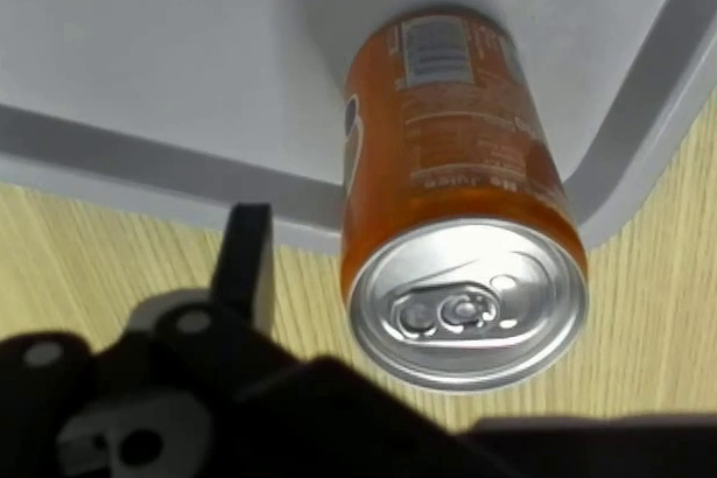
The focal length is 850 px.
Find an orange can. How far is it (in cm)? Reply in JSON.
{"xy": [447, 135], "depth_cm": 20.5}
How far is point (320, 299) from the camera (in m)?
0.34
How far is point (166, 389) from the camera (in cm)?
10.5
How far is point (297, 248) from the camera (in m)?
0.30
